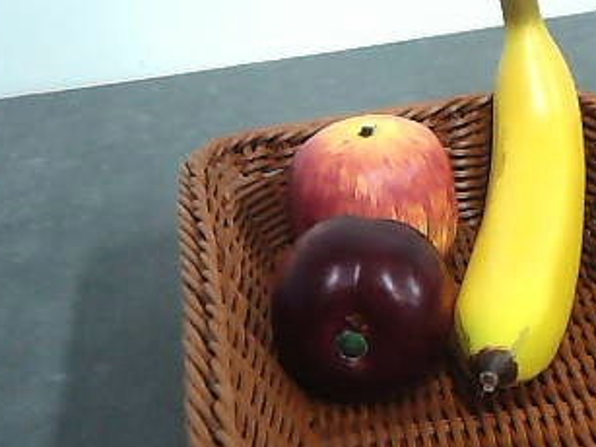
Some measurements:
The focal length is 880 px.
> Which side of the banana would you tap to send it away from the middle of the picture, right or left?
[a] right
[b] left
b
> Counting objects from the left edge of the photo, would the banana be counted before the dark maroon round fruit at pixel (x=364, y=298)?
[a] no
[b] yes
a
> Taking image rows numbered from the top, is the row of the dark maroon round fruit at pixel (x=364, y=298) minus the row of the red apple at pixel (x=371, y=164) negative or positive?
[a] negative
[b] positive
b
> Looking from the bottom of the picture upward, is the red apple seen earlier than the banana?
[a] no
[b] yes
a
